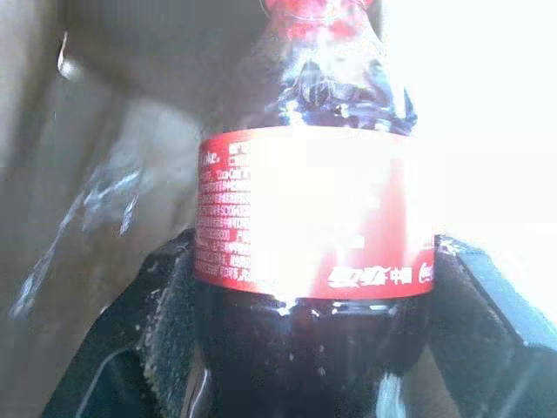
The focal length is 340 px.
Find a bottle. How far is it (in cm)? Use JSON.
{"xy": [314, 239], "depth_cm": 6.4}
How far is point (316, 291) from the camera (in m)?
0.063
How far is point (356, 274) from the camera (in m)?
0.064
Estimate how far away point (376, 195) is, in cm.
6.6
